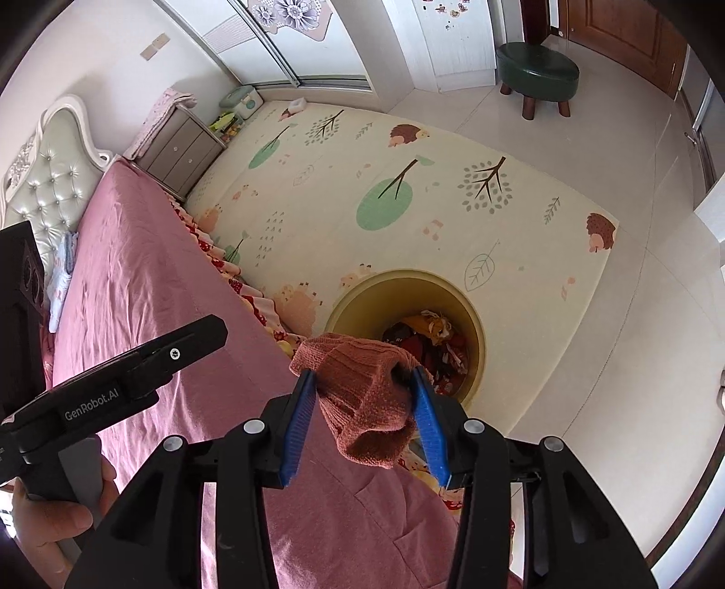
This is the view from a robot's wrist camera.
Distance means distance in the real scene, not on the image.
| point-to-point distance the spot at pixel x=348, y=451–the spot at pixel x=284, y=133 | 1436 millimeters |
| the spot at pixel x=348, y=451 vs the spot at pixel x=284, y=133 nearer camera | the spot at pixel x=348, y=451 |
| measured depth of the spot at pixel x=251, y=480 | 58 millimeters |
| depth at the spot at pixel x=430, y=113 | 899 millimeters |
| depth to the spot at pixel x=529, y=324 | 603 millimeters |
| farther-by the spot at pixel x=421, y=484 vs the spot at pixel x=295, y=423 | 244 millimeters |
